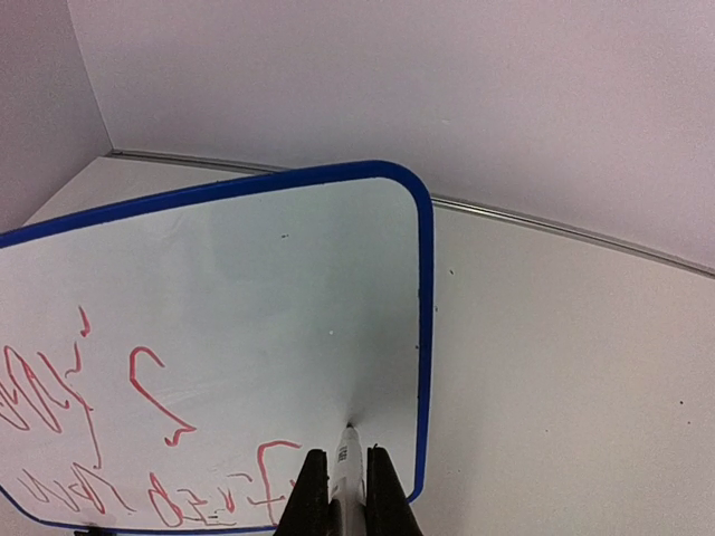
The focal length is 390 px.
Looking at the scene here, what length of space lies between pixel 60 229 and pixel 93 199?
0.49 m

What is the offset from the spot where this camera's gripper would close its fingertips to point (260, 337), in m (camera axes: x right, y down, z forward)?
(-0.036, -0.026, 0.049)

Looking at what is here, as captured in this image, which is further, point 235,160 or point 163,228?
point 235,160

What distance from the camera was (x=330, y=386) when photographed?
0.16 m

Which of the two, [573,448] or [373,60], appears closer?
[573,448]

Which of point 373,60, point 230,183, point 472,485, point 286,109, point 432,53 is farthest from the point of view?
point 286,109

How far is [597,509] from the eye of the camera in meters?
0.21

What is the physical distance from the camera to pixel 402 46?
0.37m

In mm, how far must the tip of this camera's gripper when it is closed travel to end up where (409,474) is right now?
130

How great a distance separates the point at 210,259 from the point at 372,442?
121 mm

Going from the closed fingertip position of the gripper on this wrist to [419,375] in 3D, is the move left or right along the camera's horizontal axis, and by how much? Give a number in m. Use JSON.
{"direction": "right", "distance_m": 0.029}

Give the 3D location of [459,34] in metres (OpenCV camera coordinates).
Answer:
(0.115, -0.247, 0.336)

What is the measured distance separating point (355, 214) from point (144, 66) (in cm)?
56.9

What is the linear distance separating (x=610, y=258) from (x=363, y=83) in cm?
35.9

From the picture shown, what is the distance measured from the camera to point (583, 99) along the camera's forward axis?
13.06 inches

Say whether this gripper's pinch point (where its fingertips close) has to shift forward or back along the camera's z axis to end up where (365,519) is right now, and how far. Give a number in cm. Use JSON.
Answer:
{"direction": "back", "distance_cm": 2.6}

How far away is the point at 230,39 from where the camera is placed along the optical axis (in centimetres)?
42.1

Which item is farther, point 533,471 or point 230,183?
point 533,471

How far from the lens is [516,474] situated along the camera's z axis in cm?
23.7

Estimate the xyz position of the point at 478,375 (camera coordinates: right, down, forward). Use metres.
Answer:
(0.106, 0.086, 0.295)

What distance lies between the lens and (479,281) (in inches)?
14.36

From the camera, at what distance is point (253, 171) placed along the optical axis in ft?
1.73

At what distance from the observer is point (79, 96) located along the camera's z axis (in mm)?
526

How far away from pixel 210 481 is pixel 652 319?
42.8 cm

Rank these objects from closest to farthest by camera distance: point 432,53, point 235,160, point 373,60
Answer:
1. point 432,53
2. point 373,60
3. point 235,160

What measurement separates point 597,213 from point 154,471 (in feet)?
1.71

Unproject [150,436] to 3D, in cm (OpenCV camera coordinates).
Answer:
(-9.6, 8.0, 15.7)
